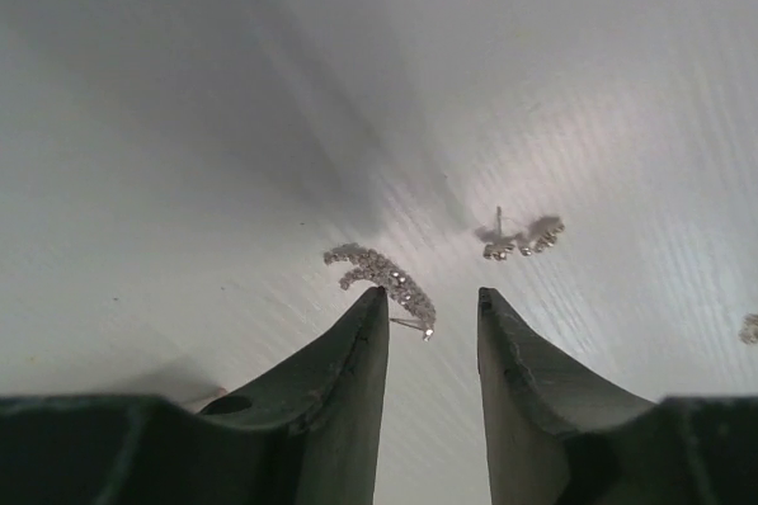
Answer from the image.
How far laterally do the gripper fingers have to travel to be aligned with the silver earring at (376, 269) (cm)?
1.7 left
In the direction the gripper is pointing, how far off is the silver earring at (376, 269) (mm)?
17
